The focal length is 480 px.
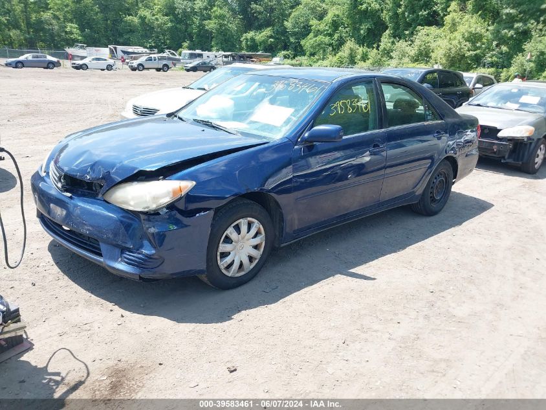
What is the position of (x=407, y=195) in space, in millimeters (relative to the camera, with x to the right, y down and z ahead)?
(1618, -109, 5776)

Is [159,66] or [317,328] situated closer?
[317,328]

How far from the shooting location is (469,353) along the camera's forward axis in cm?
349

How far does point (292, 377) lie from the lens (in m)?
3.08

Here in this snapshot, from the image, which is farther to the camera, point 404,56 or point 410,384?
point 404,56

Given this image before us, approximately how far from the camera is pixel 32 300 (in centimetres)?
372

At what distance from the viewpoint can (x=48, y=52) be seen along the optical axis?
198 ft

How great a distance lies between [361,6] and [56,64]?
1164 inches

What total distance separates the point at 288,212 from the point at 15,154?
6015 millimetres

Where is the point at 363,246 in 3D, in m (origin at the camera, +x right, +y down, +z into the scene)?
(0.99, 0.45, 5.23)

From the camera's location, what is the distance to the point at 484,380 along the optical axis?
10.6 feet

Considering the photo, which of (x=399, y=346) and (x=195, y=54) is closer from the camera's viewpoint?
(x=399, y=346)

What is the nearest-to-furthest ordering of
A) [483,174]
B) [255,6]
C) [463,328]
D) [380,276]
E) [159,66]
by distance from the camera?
[463,328] < [380,276] < [483,174] < [159,66] < [255,6]

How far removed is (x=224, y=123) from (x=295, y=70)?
1.18 meters

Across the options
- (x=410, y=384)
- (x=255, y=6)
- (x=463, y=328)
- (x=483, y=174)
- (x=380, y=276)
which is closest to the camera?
(x=410, y=384)

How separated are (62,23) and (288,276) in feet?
271

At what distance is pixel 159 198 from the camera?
11.5 ft

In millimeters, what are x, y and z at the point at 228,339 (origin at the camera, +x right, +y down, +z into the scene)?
(-321, 961, 3424)

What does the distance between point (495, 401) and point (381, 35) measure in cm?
4748

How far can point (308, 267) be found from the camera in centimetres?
463

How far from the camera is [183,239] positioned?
358cm

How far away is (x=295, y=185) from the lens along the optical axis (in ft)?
14.2

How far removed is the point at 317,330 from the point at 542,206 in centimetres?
509
